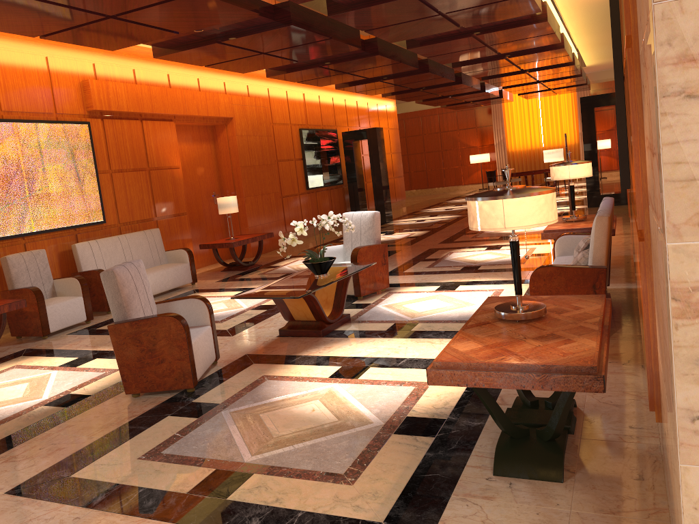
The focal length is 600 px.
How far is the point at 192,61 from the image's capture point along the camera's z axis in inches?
341

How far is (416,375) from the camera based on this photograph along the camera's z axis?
13.9ft

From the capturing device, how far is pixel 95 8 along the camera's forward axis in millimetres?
5771

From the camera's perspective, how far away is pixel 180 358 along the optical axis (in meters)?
4.37

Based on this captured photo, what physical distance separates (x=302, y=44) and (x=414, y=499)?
273 inches

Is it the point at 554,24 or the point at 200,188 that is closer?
the point at 554,24

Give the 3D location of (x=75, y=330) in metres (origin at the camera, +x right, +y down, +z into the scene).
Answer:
(-3.20, 1.08, 7.05)

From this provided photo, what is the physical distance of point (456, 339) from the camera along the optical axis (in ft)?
9.66

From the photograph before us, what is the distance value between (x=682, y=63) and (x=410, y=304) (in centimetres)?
506

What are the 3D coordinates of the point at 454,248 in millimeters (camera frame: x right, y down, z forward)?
(1731, 180, 9991)

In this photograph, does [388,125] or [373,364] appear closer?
[373,364]

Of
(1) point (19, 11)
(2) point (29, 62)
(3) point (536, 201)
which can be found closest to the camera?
(3) point (536, 201)

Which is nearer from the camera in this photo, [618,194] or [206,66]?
[206,66]

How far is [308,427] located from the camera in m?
3.59

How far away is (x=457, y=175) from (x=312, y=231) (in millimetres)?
13458

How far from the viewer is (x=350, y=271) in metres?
5.98

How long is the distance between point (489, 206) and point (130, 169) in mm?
7585

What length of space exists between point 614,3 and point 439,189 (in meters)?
23.2

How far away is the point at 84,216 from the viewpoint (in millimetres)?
8392

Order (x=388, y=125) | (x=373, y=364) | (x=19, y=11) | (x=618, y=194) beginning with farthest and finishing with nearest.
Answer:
1. (x=388, y=125)
2. (x=618, y=194)
3. (x=19, y=11)
4. (x=373, y=364)

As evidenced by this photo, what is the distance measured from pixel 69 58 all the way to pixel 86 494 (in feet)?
23.1

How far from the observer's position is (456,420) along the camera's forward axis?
11.3ft

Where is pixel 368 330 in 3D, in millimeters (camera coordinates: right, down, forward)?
(173, 854, 5569)
